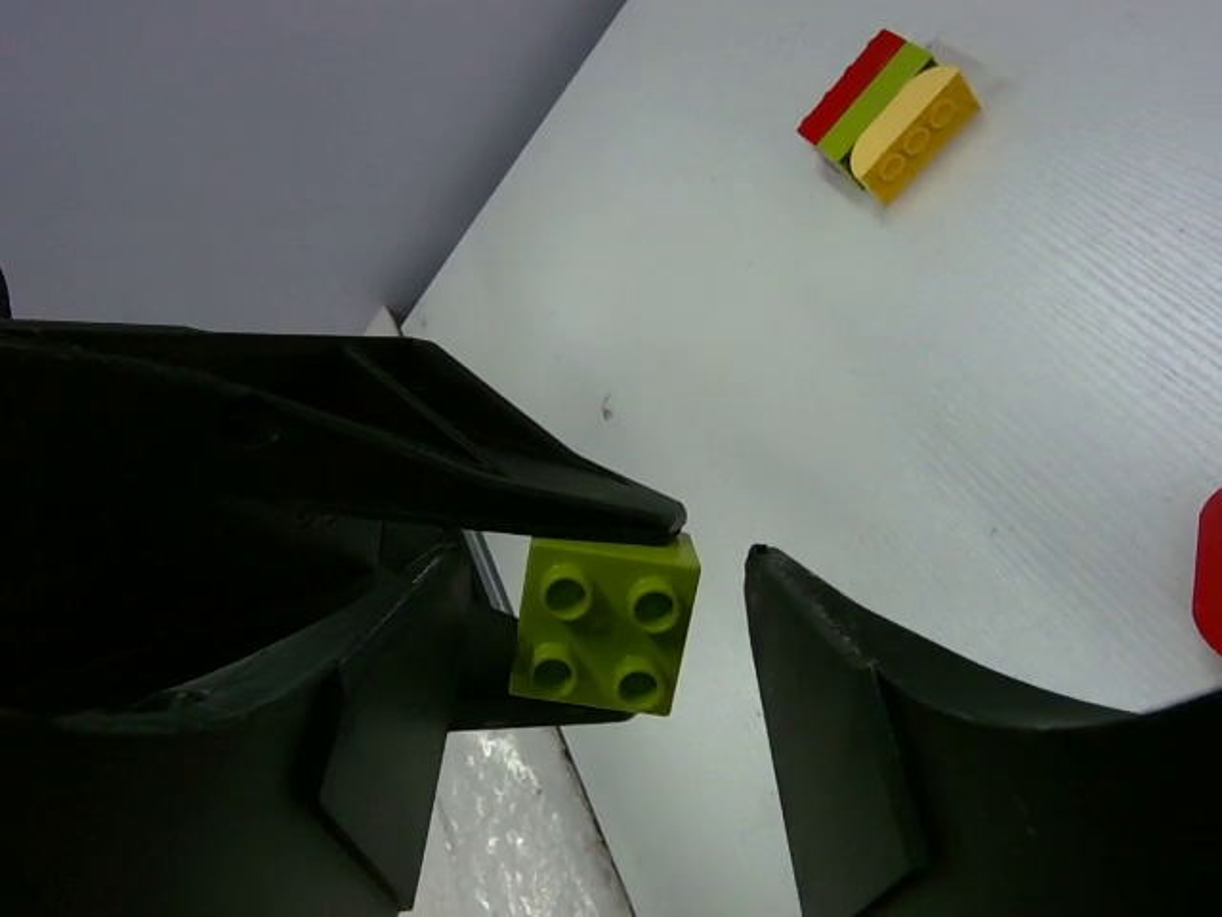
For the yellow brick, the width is 1.4 inches.
